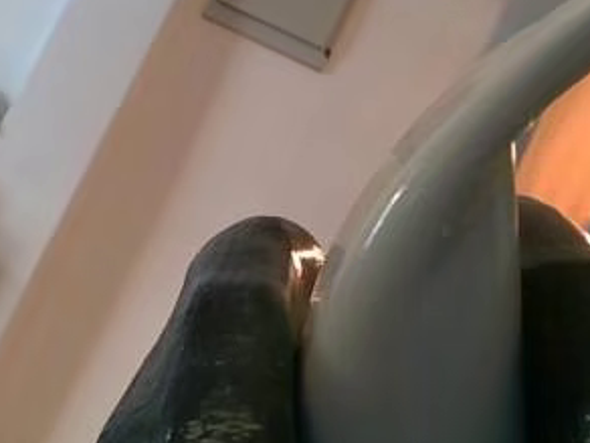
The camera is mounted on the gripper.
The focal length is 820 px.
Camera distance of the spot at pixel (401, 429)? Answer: ~0.066 m
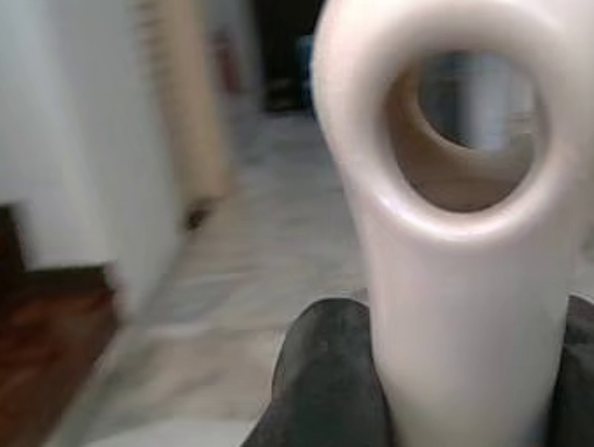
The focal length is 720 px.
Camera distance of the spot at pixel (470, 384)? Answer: ~0.067 m
